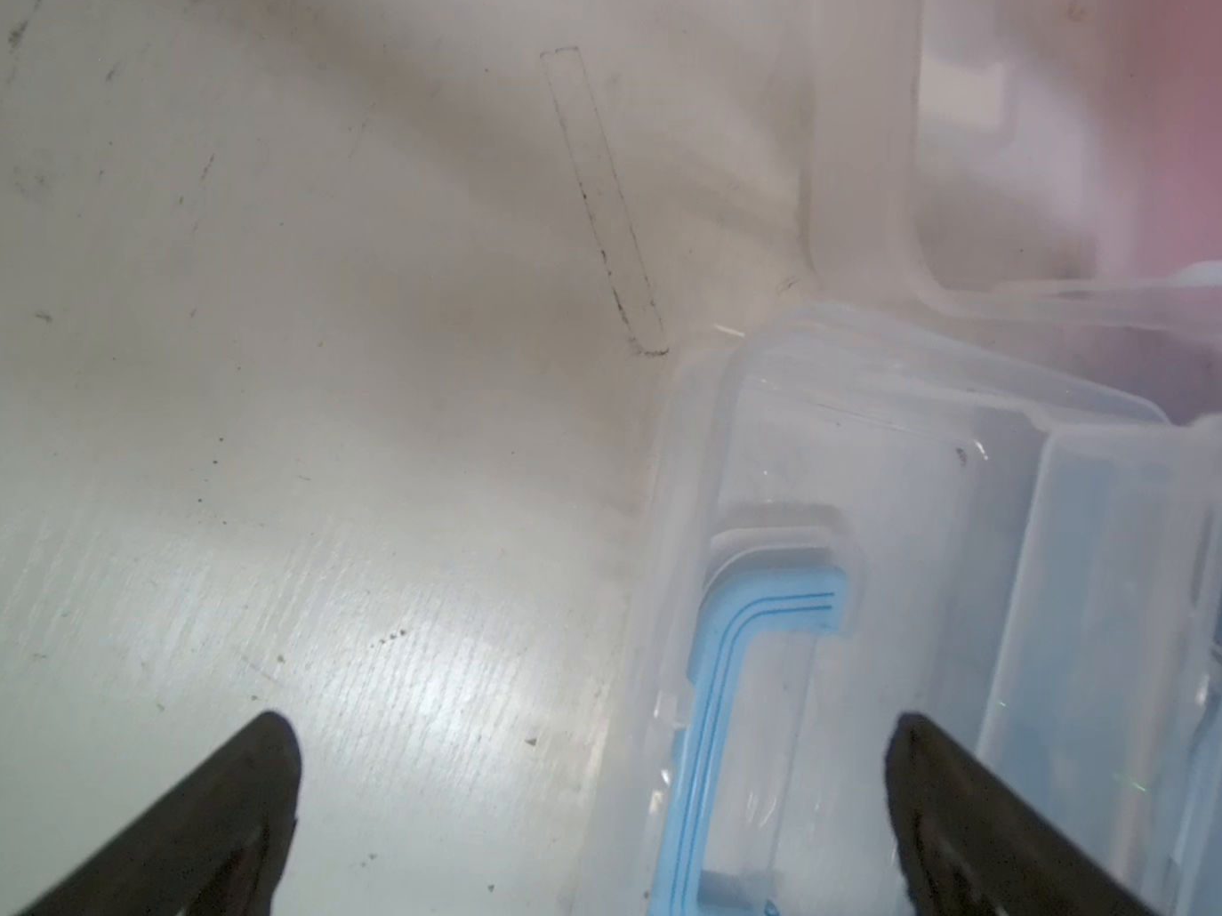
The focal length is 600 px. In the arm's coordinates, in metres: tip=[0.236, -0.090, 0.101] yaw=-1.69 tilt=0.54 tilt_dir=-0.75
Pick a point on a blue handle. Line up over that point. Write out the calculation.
Blue handle: at (759, 601)
Spot straight below the gripper: (494, 572)
Offset right in the picture: about 0.092 m
Offset up in the picture: about -0.018 m
Picture right, in the arm's axes = (cos(yaw), sin(yaw)) = (cos(-1.69), sin(-1.69)) = (-0.119, -0.993)
Picture up, in the arm's axes = (-sin(yaw), cos(yaw)) = (0.993, -0.119)
Move = offset right * picture right + offset up * picture up = 0.092 * (-0.119, -0.993) + (-0.018) * (0.993, -0.119) = (-0.029, -0.089) m
Target = tip + move = (0.236, -0.090) + (-0.029, -0.089) = (0.207, -0.179) m
Length of the move = sqrt((-0.029)^2 + (-0.089)^2) = 0.094 m
Lined up to begin with (within 0.02 m)? 0.094 >= 0.02, so no
